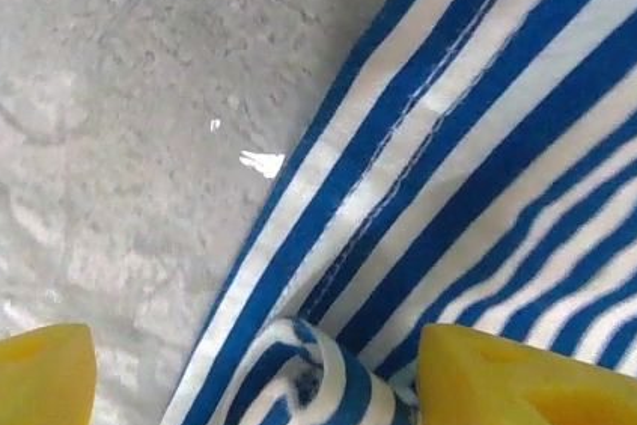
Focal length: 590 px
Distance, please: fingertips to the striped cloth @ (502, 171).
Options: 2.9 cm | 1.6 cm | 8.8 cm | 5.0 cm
5.0 cm
